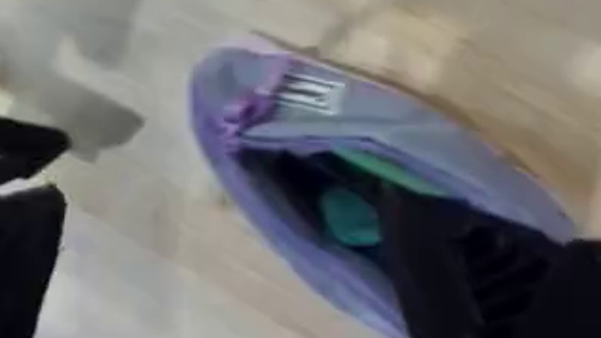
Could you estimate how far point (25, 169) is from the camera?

12.7 inches

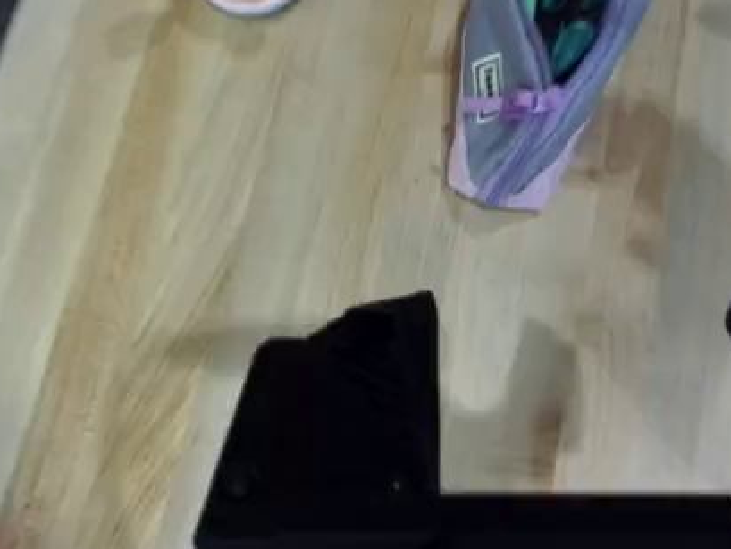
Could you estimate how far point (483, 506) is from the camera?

3.9 inches

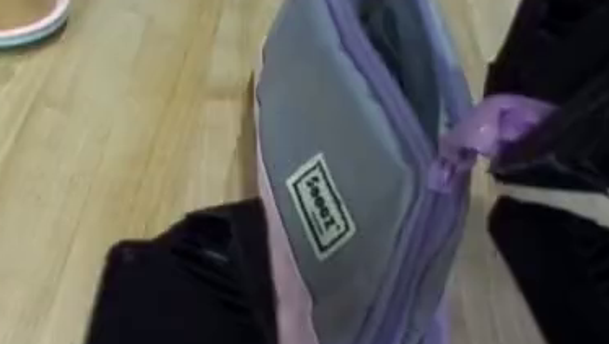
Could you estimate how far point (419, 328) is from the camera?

9.0 inches

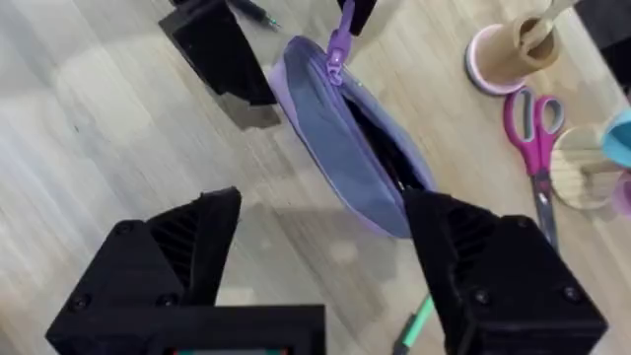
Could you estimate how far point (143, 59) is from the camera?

14.2 inches

